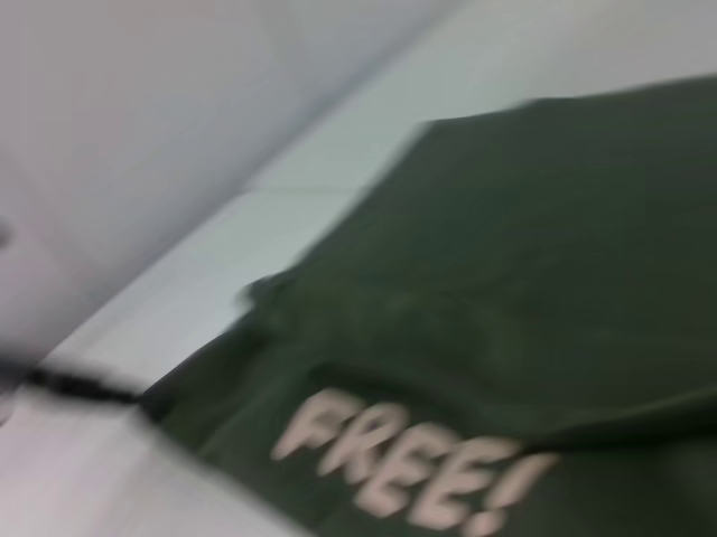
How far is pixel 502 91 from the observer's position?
2.278 ft

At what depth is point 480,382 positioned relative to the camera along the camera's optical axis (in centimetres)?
38.6

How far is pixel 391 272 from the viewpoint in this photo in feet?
1.73

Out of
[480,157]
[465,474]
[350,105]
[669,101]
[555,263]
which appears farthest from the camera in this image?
[350,105]

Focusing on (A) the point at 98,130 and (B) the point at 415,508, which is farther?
(A) the point at 98,130

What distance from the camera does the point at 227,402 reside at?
0.50 m

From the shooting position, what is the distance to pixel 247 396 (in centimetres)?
49.1

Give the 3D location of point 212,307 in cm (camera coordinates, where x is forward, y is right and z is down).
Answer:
(65.6, -14.8, 3.6)

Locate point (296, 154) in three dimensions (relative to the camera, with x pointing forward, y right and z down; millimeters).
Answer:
(874, -89, -148)

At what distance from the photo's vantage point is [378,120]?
820 mm

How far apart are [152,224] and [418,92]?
1.272 feet

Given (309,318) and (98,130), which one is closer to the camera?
(309,318)

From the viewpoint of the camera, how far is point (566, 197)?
483 mm

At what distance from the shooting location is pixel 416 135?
716 mm

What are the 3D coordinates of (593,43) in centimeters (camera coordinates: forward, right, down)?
(67.4, 22.4, -22.4)

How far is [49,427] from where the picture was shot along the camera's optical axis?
2.092 ft

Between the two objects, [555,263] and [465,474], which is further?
[555,263]

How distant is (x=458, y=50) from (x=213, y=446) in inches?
23.98

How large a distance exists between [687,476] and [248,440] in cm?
27.3

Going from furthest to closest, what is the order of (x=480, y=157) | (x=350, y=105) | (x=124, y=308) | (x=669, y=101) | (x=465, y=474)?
(x=350, y=105), (x=124, y=308), (x=480, y=157), (x=669, y=101), (x=465, y=474)

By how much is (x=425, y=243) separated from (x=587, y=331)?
188 millimetres

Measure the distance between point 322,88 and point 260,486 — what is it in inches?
28.78

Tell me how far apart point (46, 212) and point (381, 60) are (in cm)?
51.1
